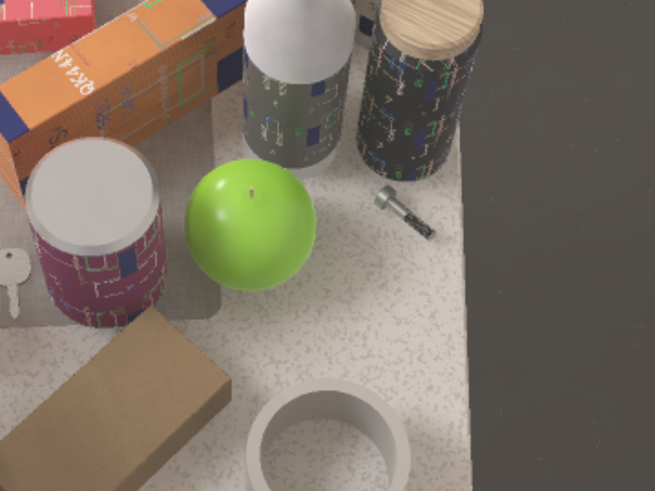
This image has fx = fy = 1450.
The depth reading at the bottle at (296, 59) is 80.8 centimeters.
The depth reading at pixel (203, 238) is 84.2 centimeters.
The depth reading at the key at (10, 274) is 88.3 centimeters.
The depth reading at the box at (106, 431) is 80.8 centimeters.
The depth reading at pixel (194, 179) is 92.3 centimeters.
